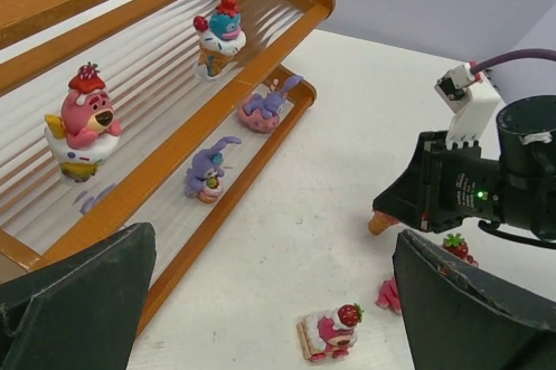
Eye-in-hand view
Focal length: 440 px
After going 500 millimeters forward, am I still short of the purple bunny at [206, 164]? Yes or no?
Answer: no
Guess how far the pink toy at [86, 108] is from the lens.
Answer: approximately 243 millimeters
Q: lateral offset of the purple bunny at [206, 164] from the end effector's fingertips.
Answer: left 85 millimeters
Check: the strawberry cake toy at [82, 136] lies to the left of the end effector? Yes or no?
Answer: yes
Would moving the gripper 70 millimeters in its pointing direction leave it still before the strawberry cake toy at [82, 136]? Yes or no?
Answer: yes
